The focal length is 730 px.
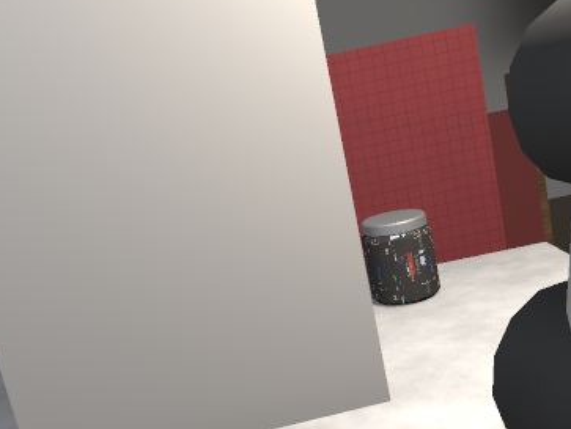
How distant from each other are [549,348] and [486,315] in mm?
438

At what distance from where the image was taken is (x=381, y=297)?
2.944ft

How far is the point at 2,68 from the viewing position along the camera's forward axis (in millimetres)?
563

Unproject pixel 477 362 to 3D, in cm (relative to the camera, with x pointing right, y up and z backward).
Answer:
(18.0, -13.9, -68.4)

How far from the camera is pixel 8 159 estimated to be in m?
0.573

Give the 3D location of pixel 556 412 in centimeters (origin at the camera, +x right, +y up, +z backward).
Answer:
(13.4, -9.8, -35.9)

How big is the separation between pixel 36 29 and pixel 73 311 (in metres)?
0.225

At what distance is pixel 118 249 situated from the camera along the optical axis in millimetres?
593

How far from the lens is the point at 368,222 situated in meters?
0.906

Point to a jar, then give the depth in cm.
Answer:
(400, 256), 87.2 cm

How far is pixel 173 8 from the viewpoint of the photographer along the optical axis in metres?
0.571

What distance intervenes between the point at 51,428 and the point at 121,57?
314mm

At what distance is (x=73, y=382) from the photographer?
60.5 cm

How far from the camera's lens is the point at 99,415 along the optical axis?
61.2cm
